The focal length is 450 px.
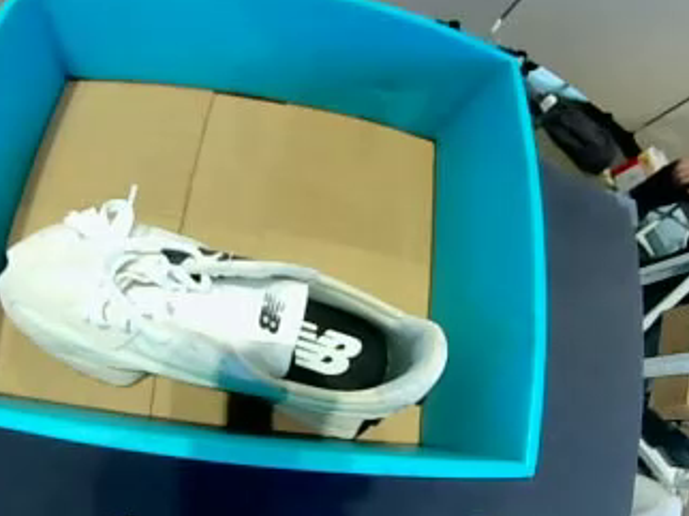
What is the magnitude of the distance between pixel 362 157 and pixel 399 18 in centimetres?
14.0

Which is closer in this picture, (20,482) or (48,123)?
(20,482)

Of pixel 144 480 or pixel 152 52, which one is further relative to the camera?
pixel 152 52

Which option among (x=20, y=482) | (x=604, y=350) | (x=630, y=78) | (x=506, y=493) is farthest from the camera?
(x=630, y=78)

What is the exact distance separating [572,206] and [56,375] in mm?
544

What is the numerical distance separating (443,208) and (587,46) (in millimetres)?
1641

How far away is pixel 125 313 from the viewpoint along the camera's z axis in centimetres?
21.9

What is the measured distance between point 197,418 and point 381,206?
0.757ft

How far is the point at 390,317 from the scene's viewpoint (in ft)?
0.864

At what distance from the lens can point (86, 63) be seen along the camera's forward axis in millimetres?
328

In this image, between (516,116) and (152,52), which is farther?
(152,52)

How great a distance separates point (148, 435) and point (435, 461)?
13.4cm

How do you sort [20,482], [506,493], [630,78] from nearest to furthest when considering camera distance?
1. [20,482]
2. [506,493]
3. [630,78]

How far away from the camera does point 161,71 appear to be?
0.352 metres

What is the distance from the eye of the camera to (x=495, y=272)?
296 mm

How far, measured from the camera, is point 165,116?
1.177 feet

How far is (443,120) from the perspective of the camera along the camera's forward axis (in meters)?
0.403

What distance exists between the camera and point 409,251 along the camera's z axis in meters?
0.387

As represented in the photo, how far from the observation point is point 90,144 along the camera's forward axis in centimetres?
33.2

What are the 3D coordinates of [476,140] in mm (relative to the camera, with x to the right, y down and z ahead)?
(107, -100, 354)

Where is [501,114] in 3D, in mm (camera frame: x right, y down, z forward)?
(119, -114, 319)

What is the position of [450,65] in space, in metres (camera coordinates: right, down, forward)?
(0.084, -0.157, 0.332)

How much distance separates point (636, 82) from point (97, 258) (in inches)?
80.17
